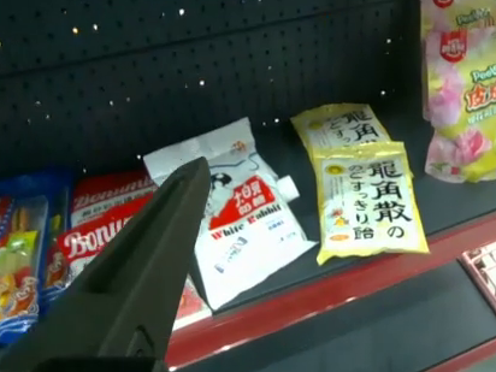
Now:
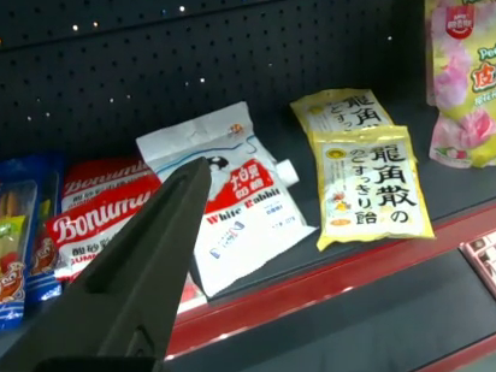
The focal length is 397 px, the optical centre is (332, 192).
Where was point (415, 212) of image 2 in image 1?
[411, 227]
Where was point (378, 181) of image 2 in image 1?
[375, 196]
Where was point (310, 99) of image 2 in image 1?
[310, 114]
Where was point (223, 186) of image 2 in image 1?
[226, 202]
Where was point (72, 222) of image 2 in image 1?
[83, 237]
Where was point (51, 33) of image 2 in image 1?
[63, 56]
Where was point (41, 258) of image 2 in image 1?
[53, 272]
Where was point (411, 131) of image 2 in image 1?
[407, 147]
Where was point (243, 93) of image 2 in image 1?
[246, 110]
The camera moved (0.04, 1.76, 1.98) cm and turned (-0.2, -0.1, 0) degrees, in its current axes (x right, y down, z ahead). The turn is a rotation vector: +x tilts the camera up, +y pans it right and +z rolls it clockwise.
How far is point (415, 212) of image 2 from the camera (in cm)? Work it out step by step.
Match in image 1: (411, 227)
Lens distortion: small
Without the rotation = (411, 227) rotated by (0.2, 0.1, 0) degrees = (412, 226)
Parallax in y = 226 - 212 = 14 px
Pixels from centre = 226 - 192 = 34 px
Depth = (focal length * move down - pixels from centre * move ahead) / parallax = (397 * 1.76 - 34 * 1.98) / 14 = (698.72 - 67.32) / 14 = 631.4 / 14 = 45.1 cm
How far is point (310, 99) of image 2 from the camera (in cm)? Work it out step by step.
Match in image 1: (310, 114)
Lens distortion: small
Without the rotation = (310, 114) rotated by (0.2, 0.1, 0) degrees = (311, 113)
Parallax in y = 113 - 99 = 14 px
Pixels from centre = 113 - 192 = -79 px
Depth = (focal length * move down - pixels from centre * move ahead) / parallax = (397 * 1.76 - (-79) * 1.98) / 14 = (698.72 - (-156.42)) / 14 = 855.14 / 14 = 61.1 cm
